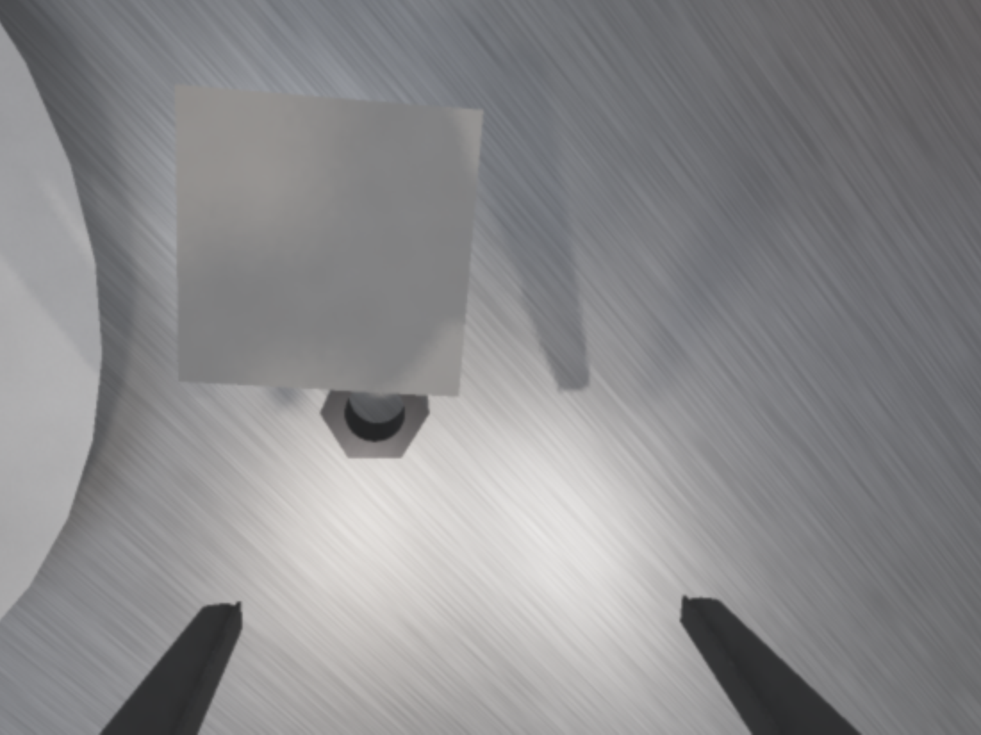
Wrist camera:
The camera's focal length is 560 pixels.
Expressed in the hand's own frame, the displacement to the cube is 1.1 inches to the left, 3.2 inches up and 0.2 inches back.
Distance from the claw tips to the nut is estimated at 2.1 inches.
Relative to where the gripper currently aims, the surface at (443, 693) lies 0.1 inches to the left and 2.7 inches down.
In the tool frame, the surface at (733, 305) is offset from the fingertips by 3.2 inches to the right, 2.3 inches up and 2.0 inches forward.
